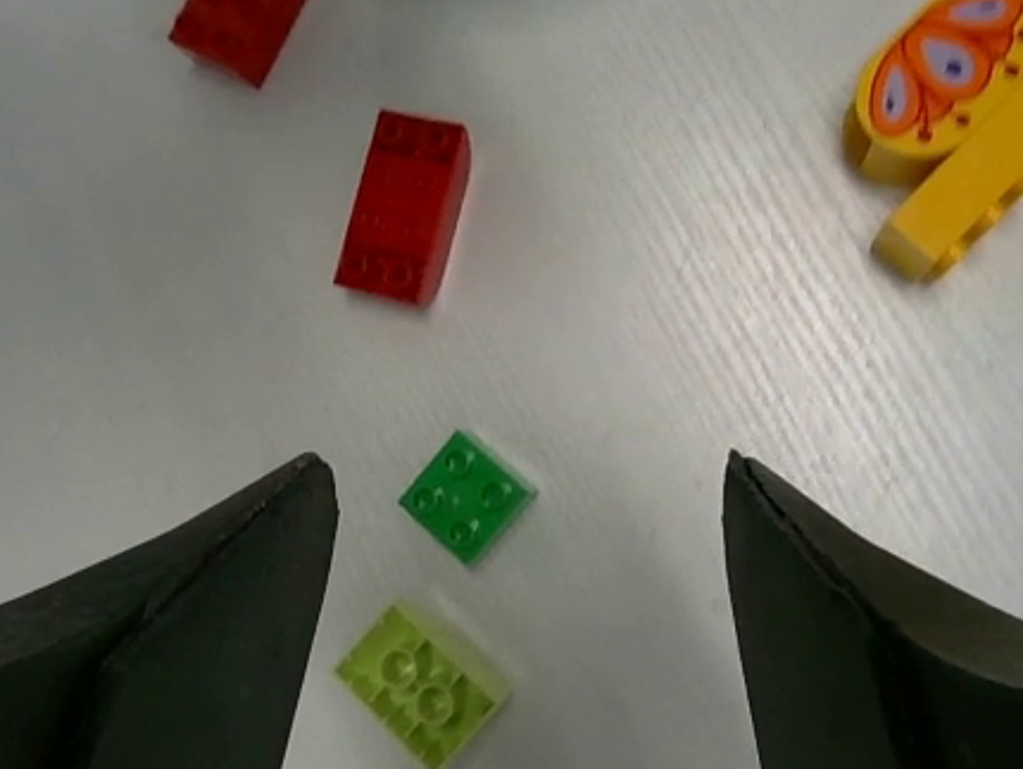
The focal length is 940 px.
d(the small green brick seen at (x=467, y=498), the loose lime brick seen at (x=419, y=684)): 6.1 centimetres
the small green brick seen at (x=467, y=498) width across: 3.3 centimetres
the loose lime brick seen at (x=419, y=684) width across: 4.7 centimetres
